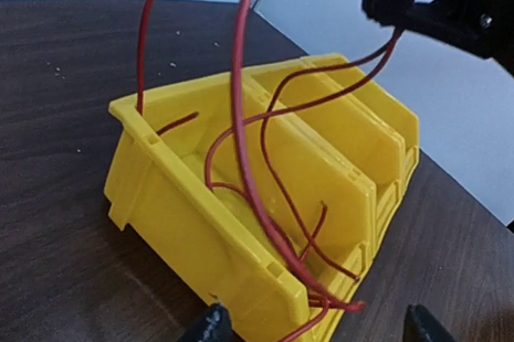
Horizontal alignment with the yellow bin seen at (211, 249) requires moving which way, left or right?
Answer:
left
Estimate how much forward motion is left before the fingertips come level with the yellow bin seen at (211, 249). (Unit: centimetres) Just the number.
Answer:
7.5
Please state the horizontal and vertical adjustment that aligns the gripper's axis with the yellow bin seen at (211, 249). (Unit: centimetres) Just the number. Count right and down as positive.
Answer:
(-5.4, 4.3)
